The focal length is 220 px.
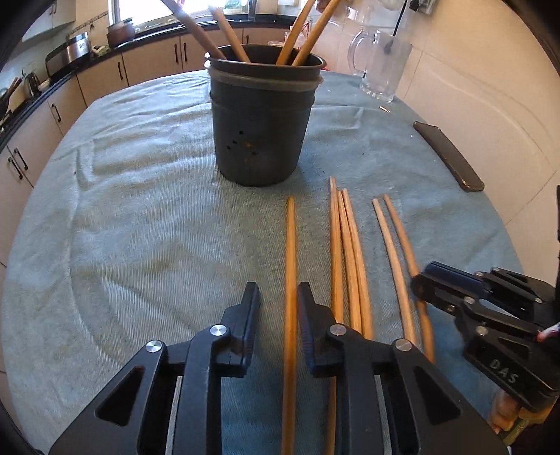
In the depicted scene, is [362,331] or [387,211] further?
[387,211]

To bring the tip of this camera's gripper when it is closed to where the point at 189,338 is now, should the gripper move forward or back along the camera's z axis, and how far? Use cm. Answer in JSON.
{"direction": "back", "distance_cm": 2.2}

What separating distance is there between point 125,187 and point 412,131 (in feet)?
1.360

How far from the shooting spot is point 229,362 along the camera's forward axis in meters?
0.064

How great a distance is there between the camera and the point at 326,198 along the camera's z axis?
6.93 inches

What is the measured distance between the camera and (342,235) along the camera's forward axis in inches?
6.13

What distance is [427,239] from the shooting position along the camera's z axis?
0.167 meters

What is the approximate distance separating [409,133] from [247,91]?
0.301 m

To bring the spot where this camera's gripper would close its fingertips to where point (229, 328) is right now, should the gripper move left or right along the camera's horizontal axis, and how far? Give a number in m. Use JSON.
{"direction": "left", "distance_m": 0.019}

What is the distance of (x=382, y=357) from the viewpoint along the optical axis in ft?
0.205

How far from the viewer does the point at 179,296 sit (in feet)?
0.395

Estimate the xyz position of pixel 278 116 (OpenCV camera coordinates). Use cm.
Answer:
(0.0, -7.3, 12.1)

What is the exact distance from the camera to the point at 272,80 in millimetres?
96

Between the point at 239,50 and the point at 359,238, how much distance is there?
174 mm

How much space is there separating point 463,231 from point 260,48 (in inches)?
10.91

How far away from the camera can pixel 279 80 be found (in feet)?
0.318

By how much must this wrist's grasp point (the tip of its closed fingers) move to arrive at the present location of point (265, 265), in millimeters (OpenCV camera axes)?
(-8, -14, 9)

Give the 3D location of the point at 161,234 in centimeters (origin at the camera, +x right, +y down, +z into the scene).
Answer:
(-8.5, 0.1, 14.1)

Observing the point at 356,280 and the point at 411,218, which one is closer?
the point at 356,280

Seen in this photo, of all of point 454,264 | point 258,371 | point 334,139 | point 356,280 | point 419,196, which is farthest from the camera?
point 334,139

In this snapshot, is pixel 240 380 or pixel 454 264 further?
pixel 454 264

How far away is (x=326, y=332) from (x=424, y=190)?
217 millimetres

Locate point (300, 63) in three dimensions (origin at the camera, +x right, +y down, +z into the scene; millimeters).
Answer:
(16, -124, 121)

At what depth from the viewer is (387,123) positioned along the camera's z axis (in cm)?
27.9

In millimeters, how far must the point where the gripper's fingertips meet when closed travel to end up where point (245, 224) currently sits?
53

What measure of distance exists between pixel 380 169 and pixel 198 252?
7.78 inches

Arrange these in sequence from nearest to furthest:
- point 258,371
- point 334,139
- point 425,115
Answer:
point 258,371, point 334,139, point 425,115
